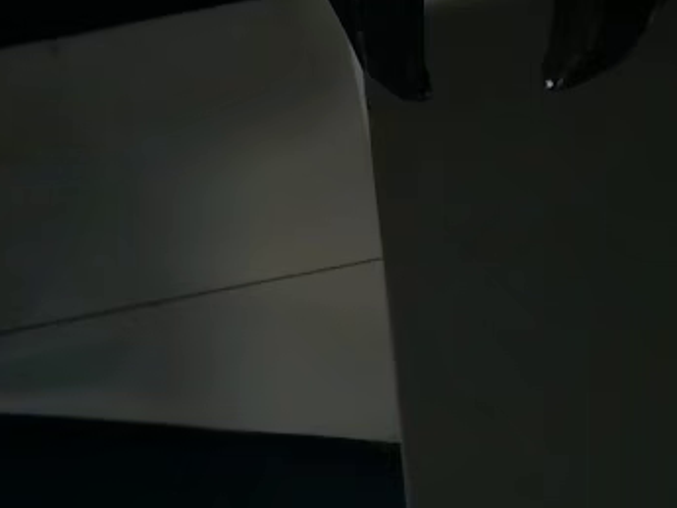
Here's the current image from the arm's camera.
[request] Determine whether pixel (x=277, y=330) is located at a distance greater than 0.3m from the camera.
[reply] Yes.
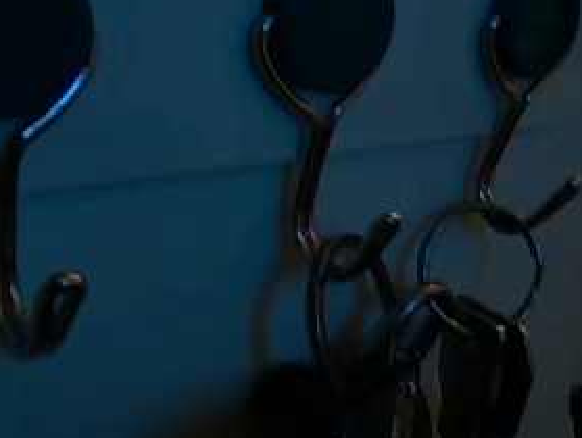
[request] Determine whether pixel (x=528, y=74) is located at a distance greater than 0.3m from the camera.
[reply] No.
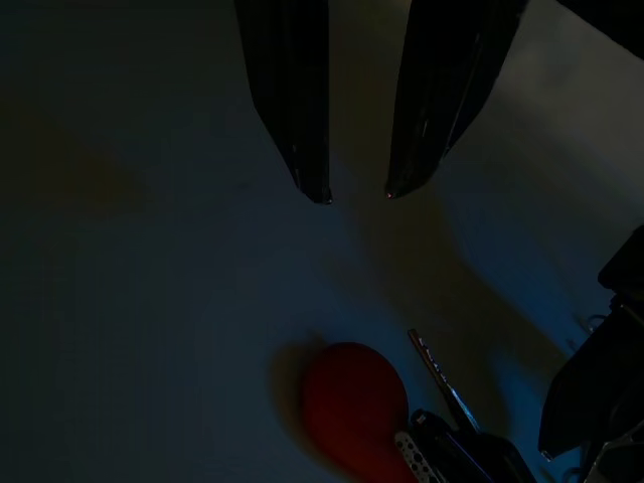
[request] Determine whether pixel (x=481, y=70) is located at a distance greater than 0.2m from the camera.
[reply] No.
